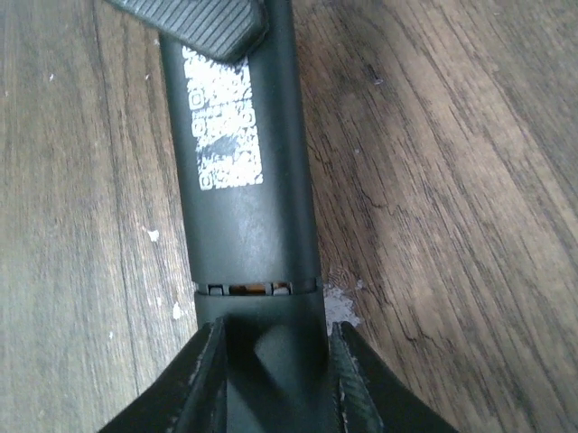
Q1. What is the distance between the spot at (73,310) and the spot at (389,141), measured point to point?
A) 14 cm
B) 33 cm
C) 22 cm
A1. A

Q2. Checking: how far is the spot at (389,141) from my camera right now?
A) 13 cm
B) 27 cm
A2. A

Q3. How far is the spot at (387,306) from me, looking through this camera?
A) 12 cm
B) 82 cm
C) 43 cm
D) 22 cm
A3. A

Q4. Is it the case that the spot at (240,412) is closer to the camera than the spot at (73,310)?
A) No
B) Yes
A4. B

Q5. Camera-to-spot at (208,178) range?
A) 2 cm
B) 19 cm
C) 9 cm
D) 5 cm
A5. C

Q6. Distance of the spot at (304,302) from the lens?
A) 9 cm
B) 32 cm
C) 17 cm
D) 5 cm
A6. A

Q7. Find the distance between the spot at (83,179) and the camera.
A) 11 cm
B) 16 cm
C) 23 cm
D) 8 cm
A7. B

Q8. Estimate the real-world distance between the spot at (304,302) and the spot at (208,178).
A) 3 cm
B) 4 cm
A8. B

